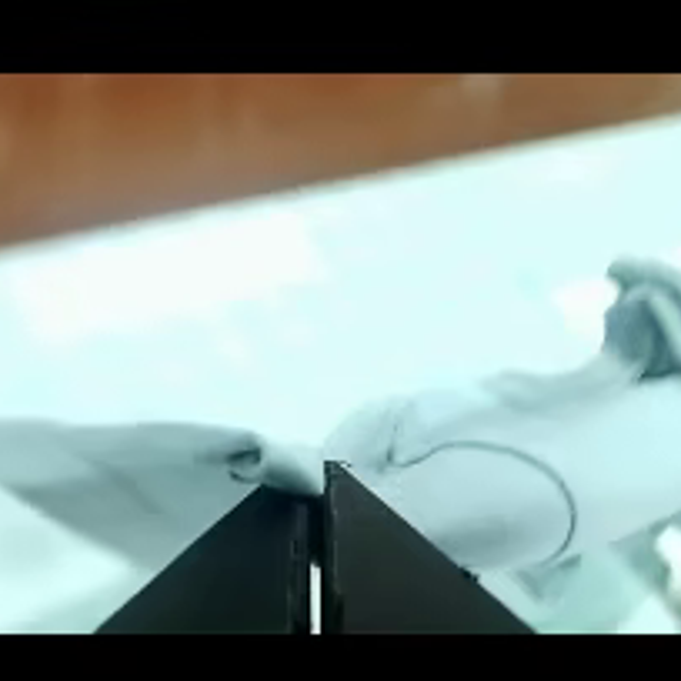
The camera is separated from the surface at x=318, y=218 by one hundred one centimetres.
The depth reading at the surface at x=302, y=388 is eighty-two centimetres.
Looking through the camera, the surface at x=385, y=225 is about one hundred four centimetres away.
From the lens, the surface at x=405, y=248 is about one hundred two centimetres away.
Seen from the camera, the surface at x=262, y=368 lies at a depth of eighty-two centimetres.
